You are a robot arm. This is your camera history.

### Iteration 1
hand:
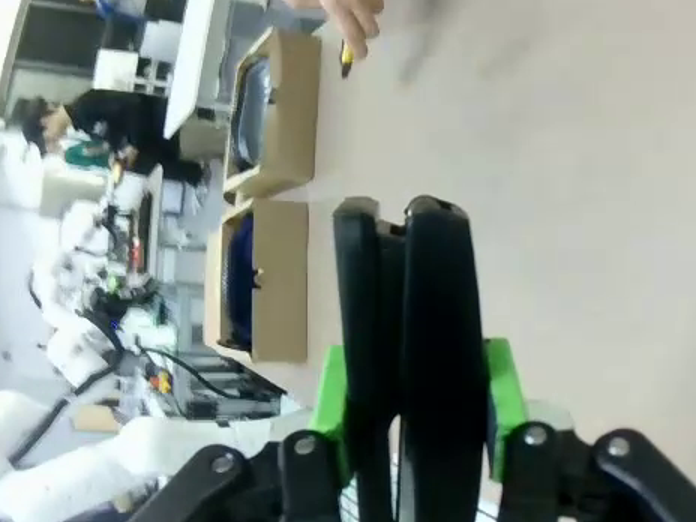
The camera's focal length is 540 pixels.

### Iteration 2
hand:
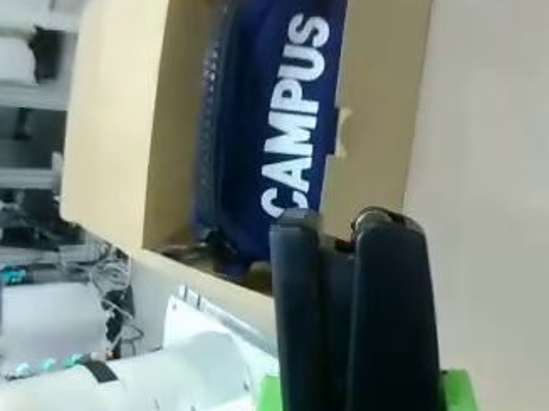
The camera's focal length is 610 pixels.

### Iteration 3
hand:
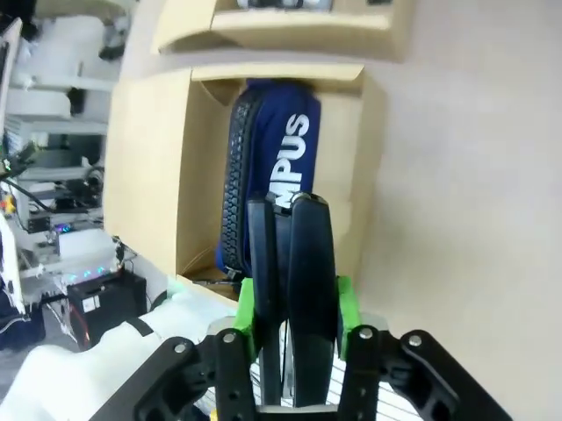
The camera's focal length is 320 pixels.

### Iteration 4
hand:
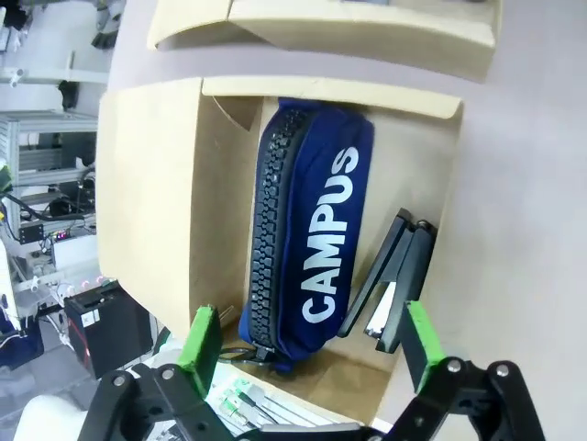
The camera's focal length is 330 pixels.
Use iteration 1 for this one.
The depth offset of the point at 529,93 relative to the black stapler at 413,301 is 30.0 cm.
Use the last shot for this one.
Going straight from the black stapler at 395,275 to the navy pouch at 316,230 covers 7.2 cm.
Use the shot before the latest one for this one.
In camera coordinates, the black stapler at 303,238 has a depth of 12.5 cm.
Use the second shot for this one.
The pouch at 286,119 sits 44.5 cm from the camera.
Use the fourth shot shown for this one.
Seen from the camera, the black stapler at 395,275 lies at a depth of 24.4 cm.
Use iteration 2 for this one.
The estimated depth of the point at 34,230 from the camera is 239.8 cm.
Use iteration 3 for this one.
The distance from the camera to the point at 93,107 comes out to 216.0 cm.
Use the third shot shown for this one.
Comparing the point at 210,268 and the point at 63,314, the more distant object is the point at 63,314.
